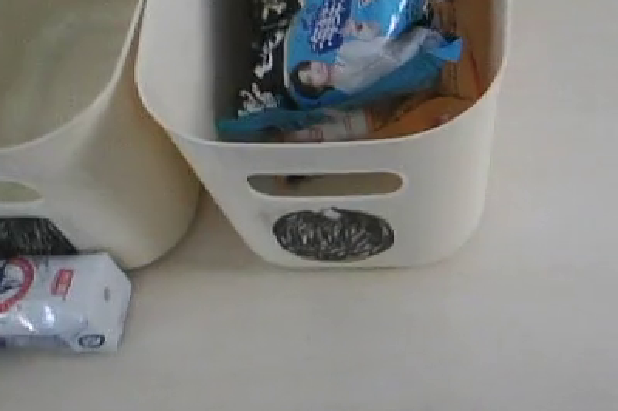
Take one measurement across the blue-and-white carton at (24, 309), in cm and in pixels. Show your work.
True size ≈ 5.2 cm
Edge pixels: (24, 257), (24, 346)
Apparent size = 346 − 257 = 89 px
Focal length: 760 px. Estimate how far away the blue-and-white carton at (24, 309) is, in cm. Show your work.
Distance from the camera = focal length × true size / apparent size = 760 × 5.2 / 89 = 44.4 cm
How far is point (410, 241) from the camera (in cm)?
43.2
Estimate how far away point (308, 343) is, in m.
0.455
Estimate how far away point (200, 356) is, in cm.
45.9
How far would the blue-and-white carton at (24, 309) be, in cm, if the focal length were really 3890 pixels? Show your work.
Distance from the camera = focal length × true size / apparent size = 3890 × 5.2 / 89 = 227.3 cm
